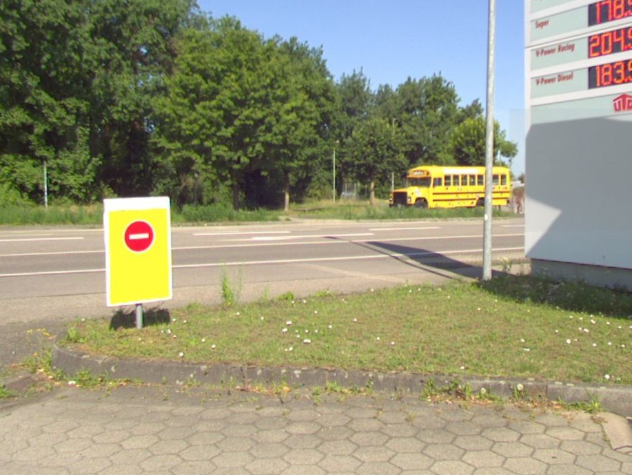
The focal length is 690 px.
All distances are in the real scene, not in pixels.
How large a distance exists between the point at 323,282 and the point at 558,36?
5011 mm

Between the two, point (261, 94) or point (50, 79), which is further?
point (50, 79)

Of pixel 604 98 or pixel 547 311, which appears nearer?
pixel 547 311

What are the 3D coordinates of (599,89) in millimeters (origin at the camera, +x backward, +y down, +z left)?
(-8849, -1880, -3721)

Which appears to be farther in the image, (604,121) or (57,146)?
(57,146)

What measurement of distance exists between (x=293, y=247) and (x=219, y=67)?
17614 millimetres

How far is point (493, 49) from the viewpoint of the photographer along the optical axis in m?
10.2

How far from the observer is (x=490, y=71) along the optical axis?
33.6 ft

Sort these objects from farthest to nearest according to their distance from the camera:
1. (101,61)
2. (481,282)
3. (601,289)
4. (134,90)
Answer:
(134,90) → (101,61) → (481,282) → (601,289)

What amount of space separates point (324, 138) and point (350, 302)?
3719cm

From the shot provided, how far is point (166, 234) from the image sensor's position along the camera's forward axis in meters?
6.79

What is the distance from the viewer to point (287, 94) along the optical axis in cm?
3313

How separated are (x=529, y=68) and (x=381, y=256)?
595 cm

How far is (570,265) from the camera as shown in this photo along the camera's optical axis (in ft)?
31.3

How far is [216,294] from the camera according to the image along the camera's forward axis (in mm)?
9769

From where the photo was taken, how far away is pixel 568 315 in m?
7.51

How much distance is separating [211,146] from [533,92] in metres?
23.0

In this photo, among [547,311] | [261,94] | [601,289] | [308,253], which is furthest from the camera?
[261,94]

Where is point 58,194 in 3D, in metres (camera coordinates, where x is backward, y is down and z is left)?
(-40.41, -2.48, 15.06)

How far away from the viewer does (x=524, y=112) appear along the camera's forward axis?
9.87 meters

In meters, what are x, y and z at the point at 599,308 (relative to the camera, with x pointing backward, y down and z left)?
(-8.14, 0.82, -3.35)

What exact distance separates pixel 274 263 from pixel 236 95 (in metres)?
19.1

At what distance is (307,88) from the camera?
41.4m
